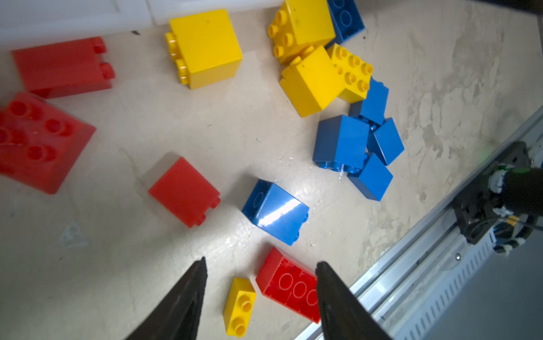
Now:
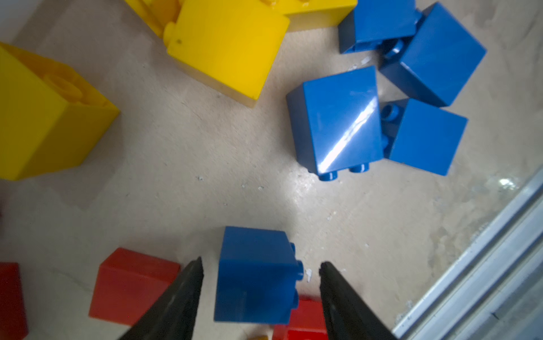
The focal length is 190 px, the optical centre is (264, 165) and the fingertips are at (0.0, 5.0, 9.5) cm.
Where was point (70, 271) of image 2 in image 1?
[134, 156]
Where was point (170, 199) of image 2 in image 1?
[235, 142]
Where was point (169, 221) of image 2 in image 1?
[226, 157]
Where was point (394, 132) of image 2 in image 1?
[364, 166]
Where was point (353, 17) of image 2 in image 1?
[361, 103]
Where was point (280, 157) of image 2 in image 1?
[305, 152]
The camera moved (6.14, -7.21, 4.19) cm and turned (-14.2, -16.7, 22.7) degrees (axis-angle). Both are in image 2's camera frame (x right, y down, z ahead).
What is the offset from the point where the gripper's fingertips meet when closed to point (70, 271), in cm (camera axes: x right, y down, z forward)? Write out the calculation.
Match in image 1: (134, 156)
Lens distortion: small
With the camera's turn undone = (134, 156) rotated by (14.2, 16.7, -22.7) degrees = (198, 148)
Disparity in x = 198 - 70 = 128 px
Pixels from centre = 198 - 264 = -66 px
Depth = (focal length × move right - pixels from centre × move ahead) / disparity = (190 × 6.14 - (-66) × 4.19) / 128 = (1166.6 - (-276.54)) / 128 = 1443.14 / 128 = 11.3 cm
Right of the camera ≈ -11.6 cm
Down from the camera ≈ 5.9 cm
Offset = (right, down, depth) - fingertips = (-11.6, 5.9, 11.3) - (0.0, 5.0, 9.5) = (-11.6, 0.9, 1.8) cm
Between the fingers? no
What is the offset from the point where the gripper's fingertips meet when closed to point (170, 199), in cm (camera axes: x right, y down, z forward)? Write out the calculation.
Match in image 1: (235, 142)
Lens distortion: small
With the camera's turn undone = (235, 142) rotated by (14.2, 16.7, -22.7) degrees = (273, 96)
Disparity in x = 273 - 170 = 103 px
Pixels from centre = 273 - 264 = 9 px
Depth = (focal length × move right - pixels from centre × move ahead) / disparity = (190 × 6.14 - 9 × 4.19) / 103 = (1166.6 - 37.71) / 103 = 1128.89 / 103 = 11.0 cm
Right of the camera ≈ -5.4 cm
Down from the camera ≈ 1.8 cm
Offset = (right, down, depth) - fingertips = (-5.4, 1.8, 11.0) - (0.0, 5.0, 9.5) = (-5.4, -3.2, 1.5) cm
Between the fingers? no
